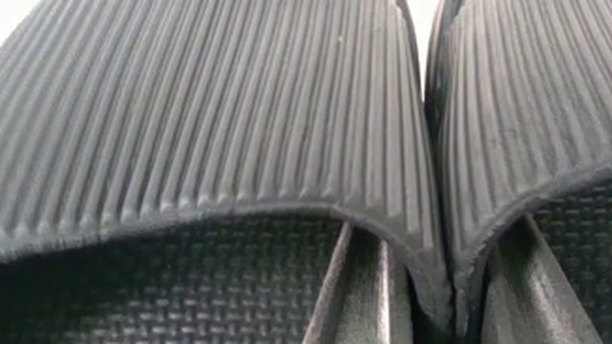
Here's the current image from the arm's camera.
What's the length of the vector from the point at (601, 234) to the point at (29, 320) in centimetres? No need to be exact. Leave out the unit.
10
Depth estimate for the point at (198, 326), please. Report lengths in centimetres. No need to be exact. Leave out the unit.
11
Estimate the distance between the camera and the point at (29, 320). Report lengths in centimetres. No need to be exact. Leave out the unit.
11
Does the point at (601, 234) fall at a range of less than 24 cm from the camera?
Yep
Camera distance of the point at (280, 264) in centimetres? No need to be exact. Leave out the unit.
11
How much is the distance from the point at (198, 326) to the point at (280, 264) in centimetres? No need to be exact. Leave out the unit.
2
